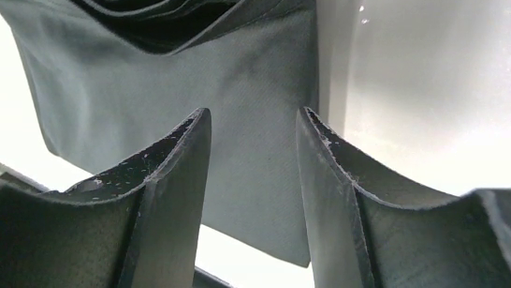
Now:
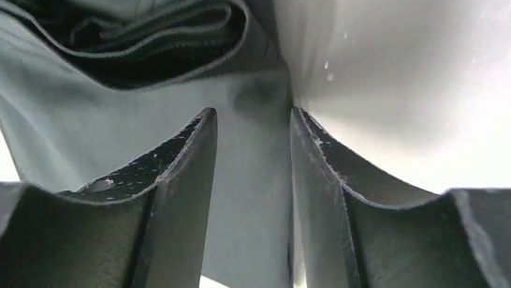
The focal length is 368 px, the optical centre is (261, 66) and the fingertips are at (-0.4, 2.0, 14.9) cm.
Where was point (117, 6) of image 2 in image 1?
out of view
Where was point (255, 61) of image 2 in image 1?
[282, 2]
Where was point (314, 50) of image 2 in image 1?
out of view
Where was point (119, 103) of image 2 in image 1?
[150, 60]
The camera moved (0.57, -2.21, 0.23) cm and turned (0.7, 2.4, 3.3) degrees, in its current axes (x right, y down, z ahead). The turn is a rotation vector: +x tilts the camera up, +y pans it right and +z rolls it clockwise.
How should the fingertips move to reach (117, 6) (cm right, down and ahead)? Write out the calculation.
Match in image 1: out of view, so can't triangulate
Estimated depth ≈ 15.6 cm
Right of the camera = (x - centre x) × depth / focal length = (117 - 261) × 15.6 / 368 = -6.1 cm
Down from the camera = (y - centre y) × depth / focal length = (6 - 66) × 15.6 / 368 = -2.5 cm
From the fingertips = (right, down, depth) - fingertips = (-6.1, -2.5, 15.6) - (-0.4, 2.0, 14.9) = (-5.7, -4.5, 0.7) cm
Between the fingers? no
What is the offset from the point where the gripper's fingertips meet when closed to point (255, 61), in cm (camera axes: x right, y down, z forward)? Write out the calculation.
Match in image 1: (282, 2)
Lens distortion: small
Corrected for the turn = (282, 2) rotated by (-0.7, -2.4, -3.3) degrees = (263, 6)
Disparity in y = 6 - 61 = -55 px
Pixels from centre = 6 - 66 = -60 px
Depth = (focal length × move down - pixels from centre × move ahead) / disparity = (368 × (-2.21) - (-60) × 0.23) / (-55) = (-813.28 - (-13.8)) / (-55) = -799.48 / (-55) = 14.5 cm
Right of the camera = (x - centre x) × depth / focal length = (255 - 261) × 14.5 / 368 = -0.2 cm
Down from the camera = (y - centre y) × depth / focal length = (61 - 66) × 14.5 / 368 = -0.2 cm
From the fingertips = (right, down, depth) - fingertips = (-0.2, -0.2, 14.5) - (-0.4, 2.0, 14.9) = (0.2, -2.2, -0.4) cm
Between the fingers? maybe
